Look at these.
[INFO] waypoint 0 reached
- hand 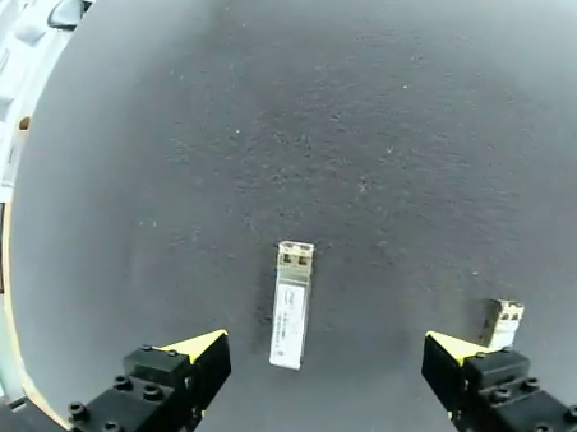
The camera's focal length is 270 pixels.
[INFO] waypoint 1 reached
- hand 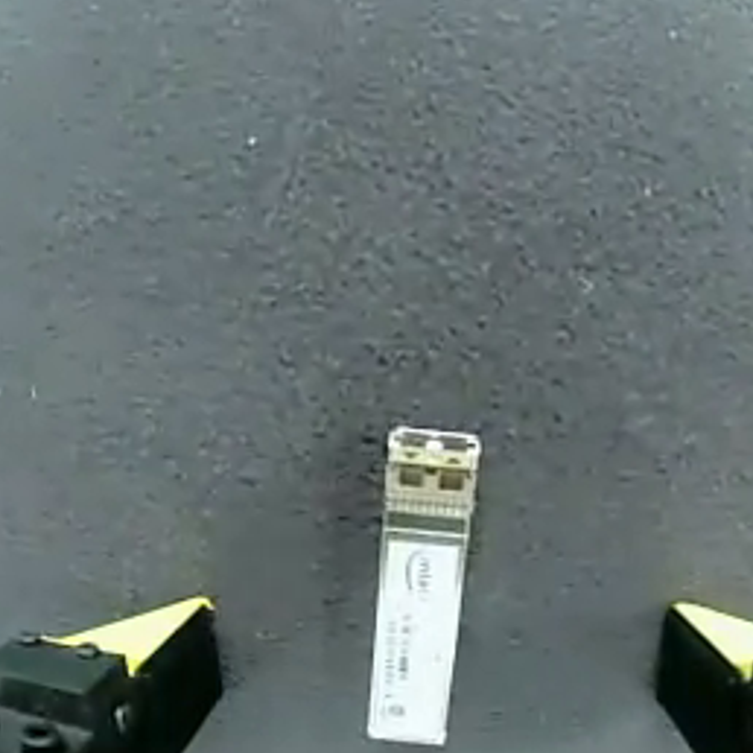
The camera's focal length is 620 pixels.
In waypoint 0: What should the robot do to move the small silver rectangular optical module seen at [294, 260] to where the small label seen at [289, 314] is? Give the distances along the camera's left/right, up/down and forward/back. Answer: Left 0.3 cm, then down 2.2 cm, then forward 0.1 cm.
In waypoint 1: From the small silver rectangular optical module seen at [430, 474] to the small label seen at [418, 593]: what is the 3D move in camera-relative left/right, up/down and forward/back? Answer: Left 0.2 cm, then down 1.9 cm, then forward 0.0 cm.
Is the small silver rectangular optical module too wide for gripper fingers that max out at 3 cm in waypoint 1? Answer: No.
